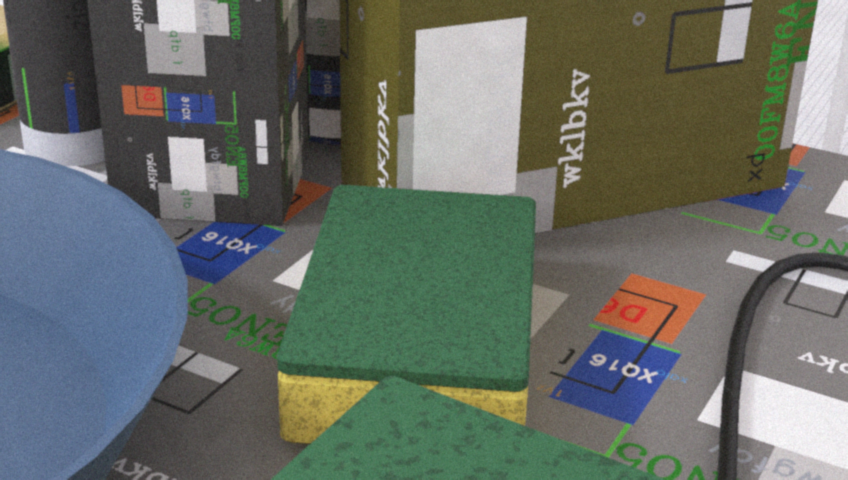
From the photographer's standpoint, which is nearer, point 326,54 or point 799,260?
point 799,260

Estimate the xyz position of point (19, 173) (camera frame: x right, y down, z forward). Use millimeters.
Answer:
(-140, -23, 445)

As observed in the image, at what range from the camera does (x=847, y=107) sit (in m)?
1.992

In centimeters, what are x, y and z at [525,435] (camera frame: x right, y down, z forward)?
(2.6, 4.9, 32.6)

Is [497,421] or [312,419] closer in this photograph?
[497,421]

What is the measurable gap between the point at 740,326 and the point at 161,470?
197 millimetres

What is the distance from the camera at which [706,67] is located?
0.492m

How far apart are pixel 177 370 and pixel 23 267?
2.81 inches

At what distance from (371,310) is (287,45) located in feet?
0.453

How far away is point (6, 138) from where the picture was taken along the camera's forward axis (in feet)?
1.845

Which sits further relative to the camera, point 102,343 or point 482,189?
point 482,189

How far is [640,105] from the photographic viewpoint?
48.9cm

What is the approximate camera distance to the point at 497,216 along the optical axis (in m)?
0.445

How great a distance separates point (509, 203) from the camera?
1.487ft

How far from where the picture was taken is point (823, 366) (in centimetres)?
42.5

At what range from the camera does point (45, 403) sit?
1.284 feet

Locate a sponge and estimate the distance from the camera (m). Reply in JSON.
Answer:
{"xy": [411, 304], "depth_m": 0.394}

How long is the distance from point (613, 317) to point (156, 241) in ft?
0.521
